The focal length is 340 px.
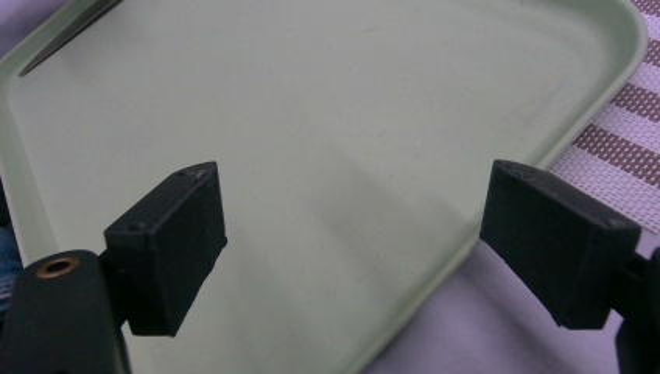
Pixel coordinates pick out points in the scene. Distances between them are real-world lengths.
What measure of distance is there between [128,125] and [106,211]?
0.058m

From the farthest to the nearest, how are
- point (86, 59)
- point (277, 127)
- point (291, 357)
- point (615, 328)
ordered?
point (86, 59) → point (277, 127) → point (291, 357) → point (615, 328)

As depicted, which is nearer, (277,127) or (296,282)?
(296,282)

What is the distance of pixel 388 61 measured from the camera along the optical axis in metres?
0.166

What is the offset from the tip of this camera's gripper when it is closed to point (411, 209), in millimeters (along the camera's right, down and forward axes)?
(23, 2, 18)

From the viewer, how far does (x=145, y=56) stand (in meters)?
0.238

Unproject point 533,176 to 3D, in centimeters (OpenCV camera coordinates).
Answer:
(5.0, -0.2, 8.2)

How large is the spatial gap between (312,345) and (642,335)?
91 millimetres

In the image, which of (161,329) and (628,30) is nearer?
(161,329)

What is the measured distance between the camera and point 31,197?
204mm

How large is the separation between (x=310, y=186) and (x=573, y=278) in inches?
3.98

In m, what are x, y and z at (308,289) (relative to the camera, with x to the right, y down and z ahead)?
(-0.008, 0.039, 0.129)

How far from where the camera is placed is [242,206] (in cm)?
15.6

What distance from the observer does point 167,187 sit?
3.28 inches

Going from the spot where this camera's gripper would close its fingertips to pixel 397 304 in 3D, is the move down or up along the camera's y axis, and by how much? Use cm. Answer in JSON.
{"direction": "down", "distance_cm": 3.4}

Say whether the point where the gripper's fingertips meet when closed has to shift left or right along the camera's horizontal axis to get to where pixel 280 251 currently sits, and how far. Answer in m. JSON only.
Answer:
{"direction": "left", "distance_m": 0.029}

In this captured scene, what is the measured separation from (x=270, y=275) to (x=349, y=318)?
0.122ft

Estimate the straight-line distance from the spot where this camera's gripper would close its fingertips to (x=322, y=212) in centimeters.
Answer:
3.2

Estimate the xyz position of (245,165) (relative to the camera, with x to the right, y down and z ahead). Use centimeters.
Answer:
(-4.1, -1.0, 16.6)

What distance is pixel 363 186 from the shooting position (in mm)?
141

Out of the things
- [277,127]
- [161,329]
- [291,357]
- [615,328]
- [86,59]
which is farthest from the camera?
[86,59]

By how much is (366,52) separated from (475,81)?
57 millimetres

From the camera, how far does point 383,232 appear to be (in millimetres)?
130

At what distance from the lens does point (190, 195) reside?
8.0 centimetres

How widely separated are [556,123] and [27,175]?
0.966 feet

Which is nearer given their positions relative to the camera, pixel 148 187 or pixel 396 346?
pixel 396 346

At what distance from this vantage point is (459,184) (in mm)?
128
